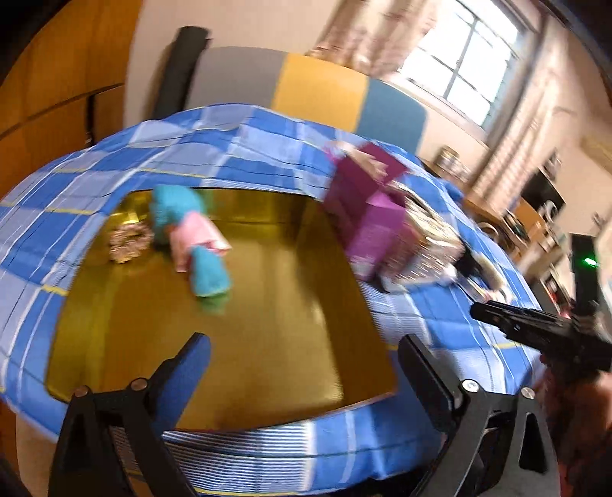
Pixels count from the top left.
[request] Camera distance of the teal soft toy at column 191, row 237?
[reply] 21.8 cm
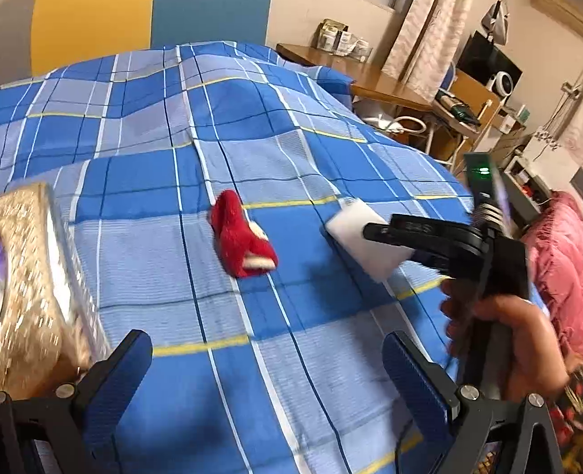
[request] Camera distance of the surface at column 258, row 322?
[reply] 24.5 cm
